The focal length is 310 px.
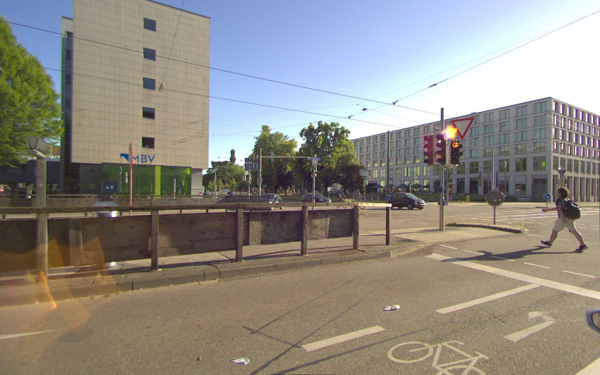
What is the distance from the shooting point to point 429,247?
7.98 metres

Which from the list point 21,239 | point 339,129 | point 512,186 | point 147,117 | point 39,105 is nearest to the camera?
point 21,239

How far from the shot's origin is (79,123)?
3243 centimetres

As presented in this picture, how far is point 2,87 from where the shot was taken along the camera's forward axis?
21561 mm

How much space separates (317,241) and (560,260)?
216 inches

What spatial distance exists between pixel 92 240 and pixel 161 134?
35293 millimetres

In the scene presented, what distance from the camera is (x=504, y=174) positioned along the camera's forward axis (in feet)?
254

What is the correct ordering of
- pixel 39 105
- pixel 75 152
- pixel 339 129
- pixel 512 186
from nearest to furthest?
pixel 39 105 < pixel 75 152 < pixel 339 129 < pixel 512 186

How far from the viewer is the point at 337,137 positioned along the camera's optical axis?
223 ft

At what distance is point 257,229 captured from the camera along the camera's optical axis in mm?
5989

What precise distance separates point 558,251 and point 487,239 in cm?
177

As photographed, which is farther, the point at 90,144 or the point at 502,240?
the point at 90,144

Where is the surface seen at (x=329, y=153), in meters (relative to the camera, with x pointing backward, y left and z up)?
(-67.32, -5.99, 7.61)

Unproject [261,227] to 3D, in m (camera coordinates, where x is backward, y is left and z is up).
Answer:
(-6.03, 0.80, -0.71)

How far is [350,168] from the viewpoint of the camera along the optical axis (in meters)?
58.9

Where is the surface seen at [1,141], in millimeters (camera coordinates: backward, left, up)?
(-22731, 22261, 3425)

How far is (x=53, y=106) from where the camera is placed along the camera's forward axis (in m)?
27.5

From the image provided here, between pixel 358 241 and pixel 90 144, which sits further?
pixel 90 144

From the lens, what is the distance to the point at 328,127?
220 feet

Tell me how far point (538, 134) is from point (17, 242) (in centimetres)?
8965

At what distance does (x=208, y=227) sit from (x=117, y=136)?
34.9 meters

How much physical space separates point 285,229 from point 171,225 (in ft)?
7.21

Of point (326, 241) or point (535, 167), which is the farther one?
point (535, 167)
